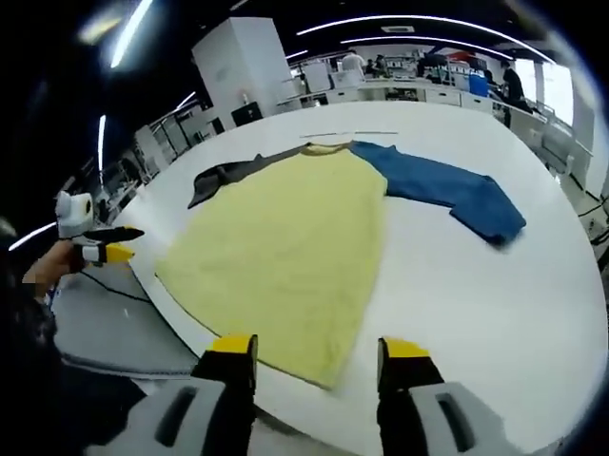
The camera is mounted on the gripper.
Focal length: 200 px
(1) For the surface at (181, 115) and the surface at (318, 141), how much farther from the camera is the first?
A. 177.8 cm
B. 90.3 cm
C. 350.0 cm
D. 45.9 cm
Solution: C
(2) What's the range from the camera to the surface at (210, 176)?
A. 46.0 cm
B. 23.5 cm
Solution: A
(3) Which of the two, the surface at (405, 292) or the surface at (160, 150), is further from the camera?
A. the surface at (160, 150)
B. the surface at (405, 292)
Solution: A
(4) How far is the surface at (210, 176) to the surface at (405, 292)?
A. 24.5 cm
B. 51.3 cm
Solution: B
(5) Is the distance from the camera to the surface at (186, 245) greater than the distance to the surface at (281, 275)?
A. No
B. Yes
Solution: B
